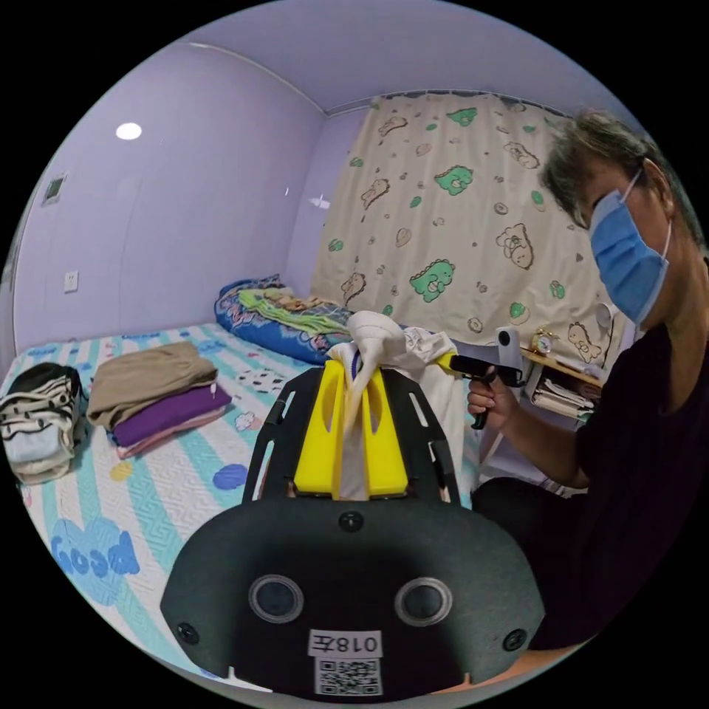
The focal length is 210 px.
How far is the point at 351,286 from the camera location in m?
1.232

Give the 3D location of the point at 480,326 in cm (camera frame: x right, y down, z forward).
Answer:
(60.6, -16.8, 91.2)

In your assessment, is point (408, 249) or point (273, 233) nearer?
point (408, 249)

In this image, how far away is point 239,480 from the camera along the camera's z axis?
306 millimetres

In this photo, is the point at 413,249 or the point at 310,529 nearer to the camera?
the point at 310,529

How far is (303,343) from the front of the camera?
0.887 m

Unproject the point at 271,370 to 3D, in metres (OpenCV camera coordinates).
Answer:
(-0.340, 0.040, 0.782)

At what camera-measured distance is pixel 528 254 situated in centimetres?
72.1

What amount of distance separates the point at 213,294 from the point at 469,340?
1.588 m

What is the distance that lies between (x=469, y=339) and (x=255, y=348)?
1.064 m

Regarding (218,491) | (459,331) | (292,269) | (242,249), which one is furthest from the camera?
(292,269)

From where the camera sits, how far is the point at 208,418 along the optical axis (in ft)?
1.352

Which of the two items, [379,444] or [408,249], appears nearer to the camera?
[379,444]

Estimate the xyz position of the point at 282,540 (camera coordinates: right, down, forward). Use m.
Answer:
(-0.020, 0.047, 0.040)

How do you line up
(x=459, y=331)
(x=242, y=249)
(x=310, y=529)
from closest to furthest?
(x=310, y=529) < (x=459, y=331) < (x=242, y=249)

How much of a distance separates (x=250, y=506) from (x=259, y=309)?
1180 millimetres

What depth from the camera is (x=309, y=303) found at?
1111mm

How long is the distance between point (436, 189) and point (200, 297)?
156.1 centimetres

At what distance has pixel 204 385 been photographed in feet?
1.473

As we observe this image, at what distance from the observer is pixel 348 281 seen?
4.080ft

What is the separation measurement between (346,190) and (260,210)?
0.636 m

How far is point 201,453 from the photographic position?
12.95 inches

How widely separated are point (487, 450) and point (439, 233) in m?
1.089
